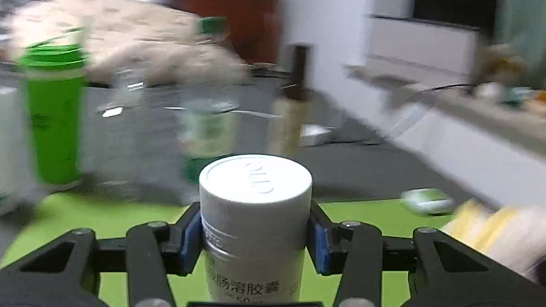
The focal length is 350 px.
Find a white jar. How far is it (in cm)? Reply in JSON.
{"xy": [255, 223], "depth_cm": 10.7}
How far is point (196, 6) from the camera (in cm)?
194.7
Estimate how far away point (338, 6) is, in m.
1.290
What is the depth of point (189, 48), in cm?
115.8
